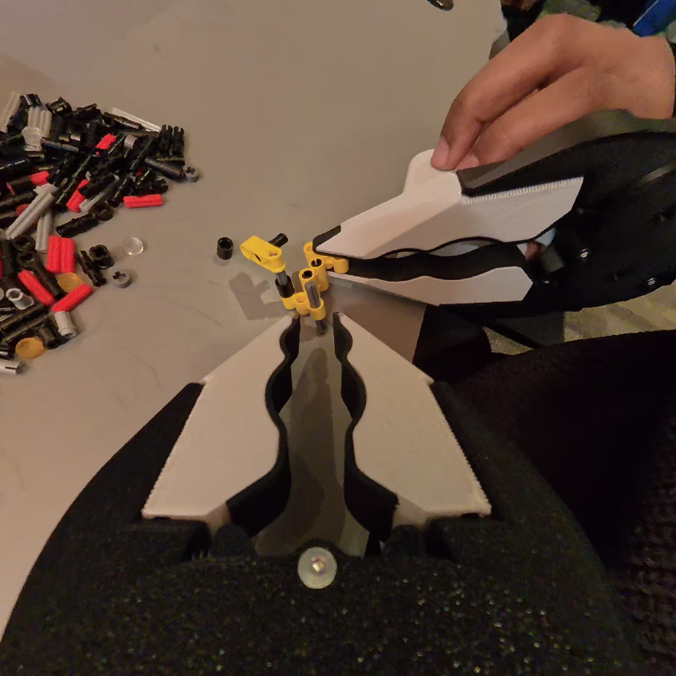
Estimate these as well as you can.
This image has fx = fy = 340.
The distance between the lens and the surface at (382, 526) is 71 millimeters.
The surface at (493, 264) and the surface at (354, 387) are 99 millimeters apart.
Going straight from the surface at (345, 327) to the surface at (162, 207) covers 113 millimeters.
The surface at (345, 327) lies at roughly 122 millimeters from the camera.
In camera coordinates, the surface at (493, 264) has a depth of 160 millimeters.
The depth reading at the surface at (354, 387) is 103 millimeters.
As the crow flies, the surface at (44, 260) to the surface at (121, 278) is 29 millimeters.
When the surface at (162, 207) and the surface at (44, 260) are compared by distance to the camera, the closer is the surface at (44, 260).
